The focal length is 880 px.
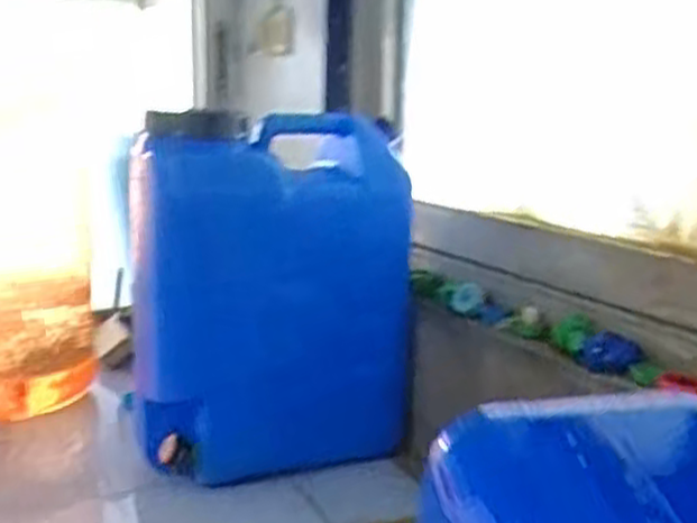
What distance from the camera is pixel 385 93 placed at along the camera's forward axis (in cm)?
120.2

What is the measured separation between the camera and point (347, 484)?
40.20 inches

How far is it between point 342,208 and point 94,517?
45.0 cm

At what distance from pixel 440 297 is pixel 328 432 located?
0.22m

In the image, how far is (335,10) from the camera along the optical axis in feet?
4.29

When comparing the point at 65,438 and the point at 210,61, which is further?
the point at 210,61

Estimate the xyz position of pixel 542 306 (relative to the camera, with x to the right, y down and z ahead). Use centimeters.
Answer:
(20.7, 4.9, 94.8)

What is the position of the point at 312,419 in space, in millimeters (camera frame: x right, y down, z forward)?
(-42, 184, 1027)

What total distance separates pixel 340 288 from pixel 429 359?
139 millimetres

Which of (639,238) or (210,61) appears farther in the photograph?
(210,61)

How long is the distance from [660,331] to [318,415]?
39.8 cm

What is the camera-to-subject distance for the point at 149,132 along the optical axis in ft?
3.06

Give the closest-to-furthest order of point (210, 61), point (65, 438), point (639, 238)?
1. point (639, 238)
2. point (65, 438)
3. point (210, 61)

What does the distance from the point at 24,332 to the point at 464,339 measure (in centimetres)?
59.4

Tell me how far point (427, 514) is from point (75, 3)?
1237 mm

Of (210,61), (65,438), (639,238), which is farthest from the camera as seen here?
(210,61)

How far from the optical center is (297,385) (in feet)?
3.35

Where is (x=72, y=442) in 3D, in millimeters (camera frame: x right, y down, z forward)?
(-378, 248, 1198)

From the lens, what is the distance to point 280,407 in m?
1.02

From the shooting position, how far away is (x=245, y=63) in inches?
58.37

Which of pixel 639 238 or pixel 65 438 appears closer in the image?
pixel 639 238

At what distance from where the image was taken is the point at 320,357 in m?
1.02

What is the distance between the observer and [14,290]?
3.857 feet
